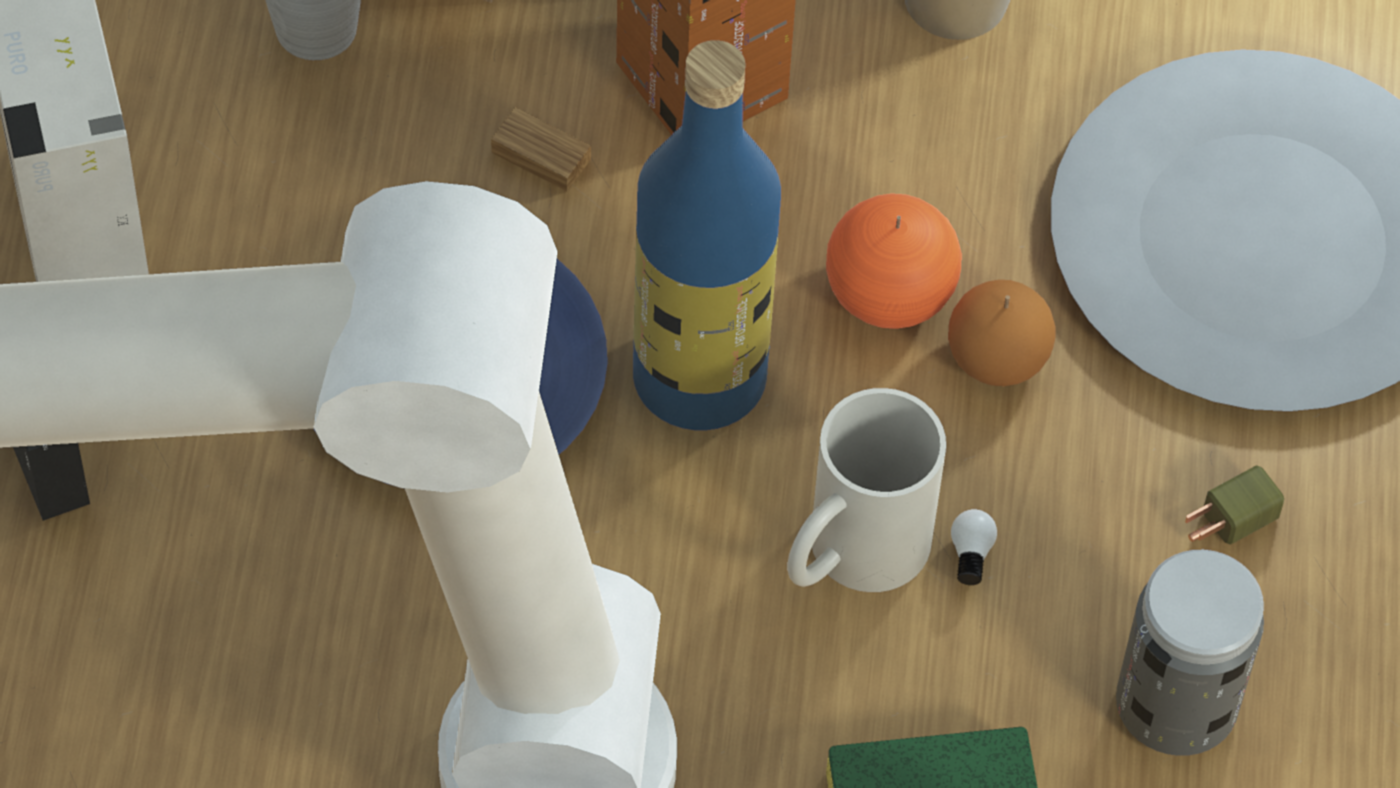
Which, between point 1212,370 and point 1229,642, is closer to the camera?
point 1229,642

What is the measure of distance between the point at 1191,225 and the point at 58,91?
66.8 centimetres

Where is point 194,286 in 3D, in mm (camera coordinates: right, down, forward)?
(-225, -48, 1908)

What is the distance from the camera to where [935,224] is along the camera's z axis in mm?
2392

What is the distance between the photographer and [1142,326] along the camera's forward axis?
7.952 feet

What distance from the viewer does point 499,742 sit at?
2.144 meters

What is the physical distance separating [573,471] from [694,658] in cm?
13.4

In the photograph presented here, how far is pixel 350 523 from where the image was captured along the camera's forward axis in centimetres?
235.9

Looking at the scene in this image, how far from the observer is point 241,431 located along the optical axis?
1922mm

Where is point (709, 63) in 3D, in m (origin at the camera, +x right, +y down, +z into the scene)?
(0.005, -0.167, 2.156)

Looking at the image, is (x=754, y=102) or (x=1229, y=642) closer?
(x=1229, y=642)

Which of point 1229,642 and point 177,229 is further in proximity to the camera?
point 177,229

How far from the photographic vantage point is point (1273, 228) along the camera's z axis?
246.9 centimetres

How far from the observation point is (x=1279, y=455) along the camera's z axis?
2.397m

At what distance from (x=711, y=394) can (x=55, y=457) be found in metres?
0.360

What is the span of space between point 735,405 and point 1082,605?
0.222 m

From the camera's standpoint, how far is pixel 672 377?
2.352 metres
